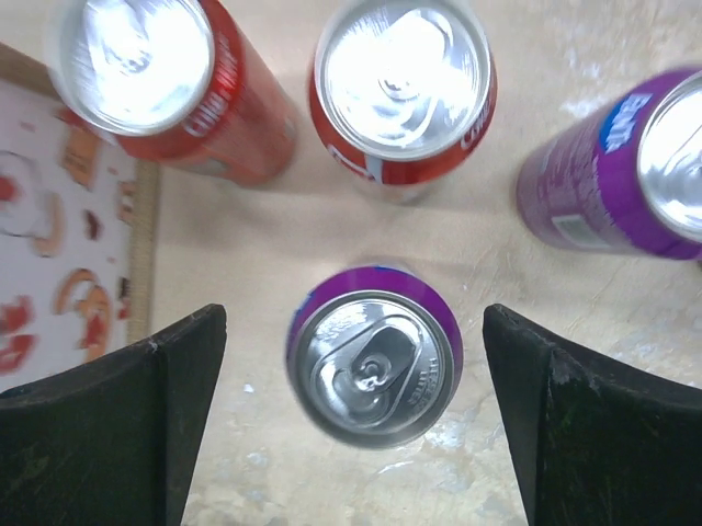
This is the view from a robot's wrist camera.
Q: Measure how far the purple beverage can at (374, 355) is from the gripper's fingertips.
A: 0.017 metres
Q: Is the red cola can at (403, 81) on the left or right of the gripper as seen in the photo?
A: right
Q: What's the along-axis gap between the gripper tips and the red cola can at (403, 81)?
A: 0.047 metres
